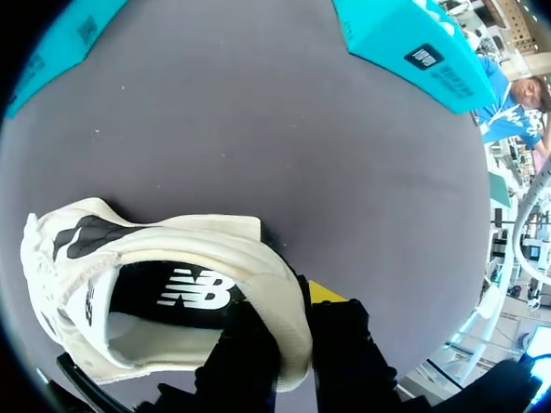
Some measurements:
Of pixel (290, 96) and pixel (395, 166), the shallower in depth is pixel (290, 96).
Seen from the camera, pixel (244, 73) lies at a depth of 17.4cm.
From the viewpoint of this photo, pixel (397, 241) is 22.2cm away.
